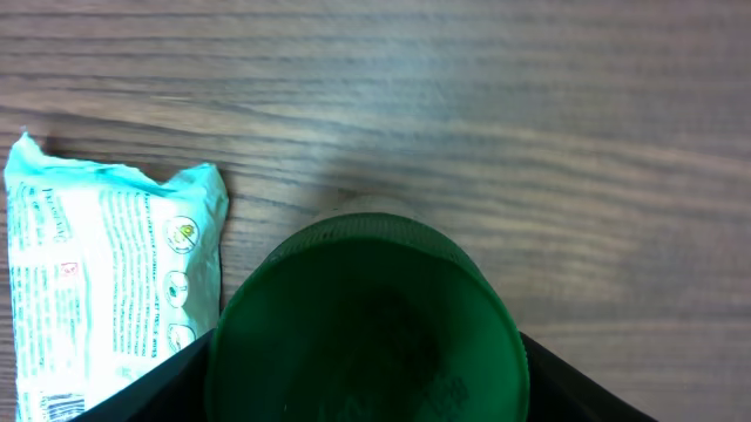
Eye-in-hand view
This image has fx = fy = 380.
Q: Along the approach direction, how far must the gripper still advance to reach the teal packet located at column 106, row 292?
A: About 38 millimetres.
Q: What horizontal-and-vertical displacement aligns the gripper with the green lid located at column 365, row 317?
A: Left by 1 millimetre, then up by 23 millimetres.
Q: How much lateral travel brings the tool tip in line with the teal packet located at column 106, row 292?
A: Left by 95 millimetres.
